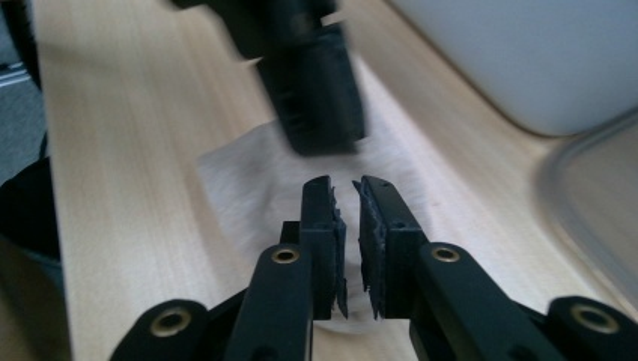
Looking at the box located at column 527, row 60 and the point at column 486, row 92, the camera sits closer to the box located at column 527, row 60.
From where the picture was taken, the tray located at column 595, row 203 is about 15 cm away.
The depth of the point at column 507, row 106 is 17 cm.
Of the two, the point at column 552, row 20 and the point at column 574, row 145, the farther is the point at column 574, row 145.
